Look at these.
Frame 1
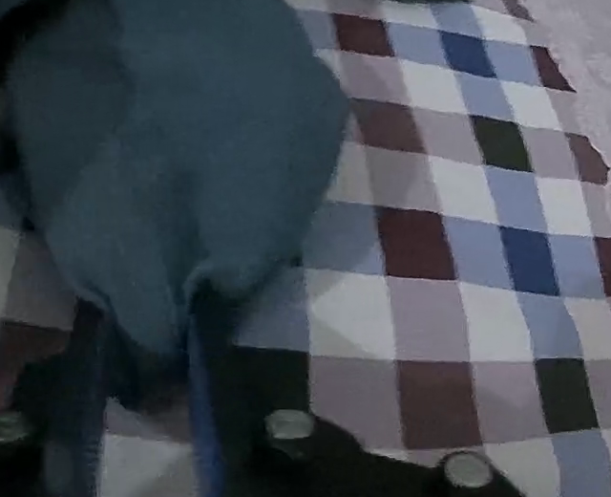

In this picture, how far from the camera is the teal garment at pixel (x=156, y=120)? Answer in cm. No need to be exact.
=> 14 centimeters, roughly.
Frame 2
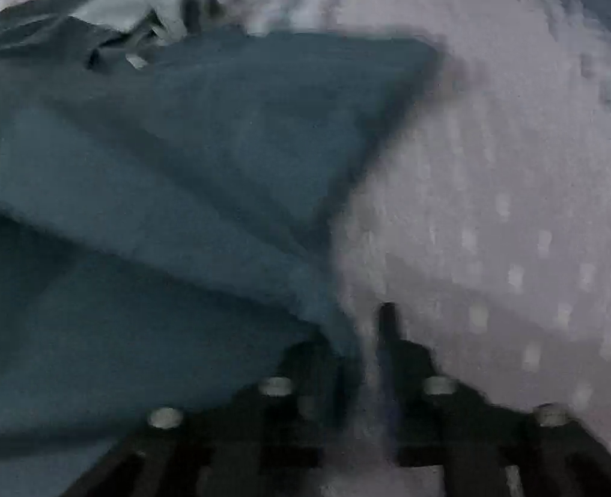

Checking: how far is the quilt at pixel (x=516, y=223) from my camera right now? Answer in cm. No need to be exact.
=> The depth is 17 centimeters.
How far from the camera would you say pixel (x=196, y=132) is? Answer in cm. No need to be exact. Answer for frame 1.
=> It's roughly 14 centimeters from the lens.
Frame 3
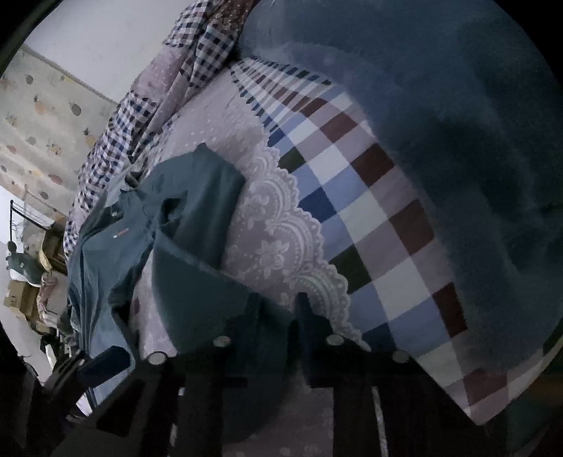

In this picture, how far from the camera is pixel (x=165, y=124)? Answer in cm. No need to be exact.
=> The camera is 68 centimeters from pixel (x=165, y=124).
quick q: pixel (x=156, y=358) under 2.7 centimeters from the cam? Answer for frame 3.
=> no
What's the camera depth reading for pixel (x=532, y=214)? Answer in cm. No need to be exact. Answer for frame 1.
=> I'd say 21 centimeters.
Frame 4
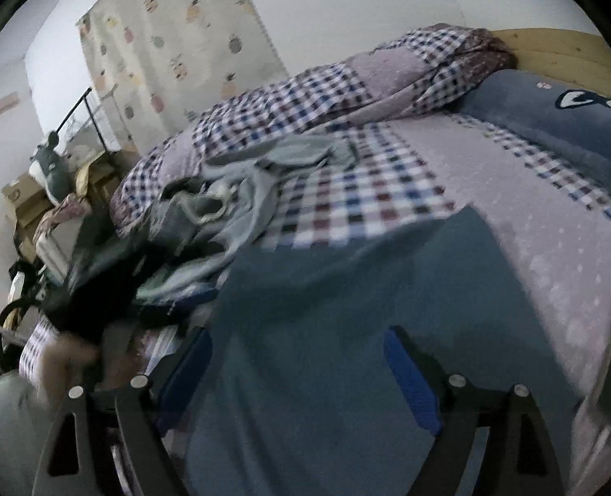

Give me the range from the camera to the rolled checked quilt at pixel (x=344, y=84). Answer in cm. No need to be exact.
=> I'd estimate 69 centimeters.
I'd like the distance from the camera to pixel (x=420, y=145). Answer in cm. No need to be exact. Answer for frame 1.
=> 21 centimeters from the camera.
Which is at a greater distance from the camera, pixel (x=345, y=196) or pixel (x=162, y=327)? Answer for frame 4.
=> Pixel (x=345, y=196), I'd say.
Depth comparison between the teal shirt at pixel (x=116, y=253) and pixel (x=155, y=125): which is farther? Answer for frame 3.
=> Pixel (x=155, y=125) is more distant.
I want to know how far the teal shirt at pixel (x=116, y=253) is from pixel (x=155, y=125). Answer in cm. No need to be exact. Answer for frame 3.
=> About 56 centimeters, straight-line.
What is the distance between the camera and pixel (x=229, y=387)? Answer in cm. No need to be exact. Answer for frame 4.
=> Its depth is about 15 centimeters.
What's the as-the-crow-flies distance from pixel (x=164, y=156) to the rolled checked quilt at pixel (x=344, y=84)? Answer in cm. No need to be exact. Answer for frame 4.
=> Just about 79 centimeters.
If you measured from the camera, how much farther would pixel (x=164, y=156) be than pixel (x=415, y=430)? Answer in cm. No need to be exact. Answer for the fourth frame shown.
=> Around 81 centimeters deeper.
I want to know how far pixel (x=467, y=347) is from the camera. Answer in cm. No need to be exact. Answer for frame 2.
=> Its depth is about 14 centimeters.
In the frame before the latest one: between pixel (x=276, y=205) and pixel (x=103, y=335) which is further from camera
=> The farther one is pixel (x=103, y=335).
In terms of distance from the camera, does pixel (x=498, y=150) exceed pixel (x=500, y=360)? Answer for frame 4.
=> yes
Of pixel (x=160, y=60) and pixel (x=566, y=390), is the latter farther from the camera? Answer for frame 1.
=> yes
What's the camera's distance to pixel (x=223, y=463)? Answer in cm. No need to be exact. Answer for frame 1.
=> I'd say 8 centimeters.
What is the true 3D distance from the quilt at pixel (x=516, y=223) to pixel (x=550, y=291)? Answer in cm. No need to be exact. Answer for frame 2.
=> They're about 4 centimeters apart.
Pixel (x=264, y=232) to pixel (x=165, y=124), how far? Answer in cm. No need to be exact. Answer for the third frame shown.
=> I'd say 80 centimeters.
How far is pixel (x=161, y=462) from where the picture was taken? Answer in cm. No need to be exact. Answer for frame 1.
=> It's about 12 centimeters away.
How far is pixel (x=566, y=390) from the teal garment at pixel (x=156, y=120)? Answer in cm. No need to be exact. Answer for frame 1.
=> Roughly 15 centimeters.
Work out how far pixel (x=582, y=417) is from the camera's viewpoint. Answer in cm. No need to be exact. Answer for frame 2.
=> Depth: 11 centimeters.
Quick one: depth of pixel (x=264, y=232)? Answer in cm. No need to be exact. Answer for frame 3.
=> The depth is 18 centimeters.
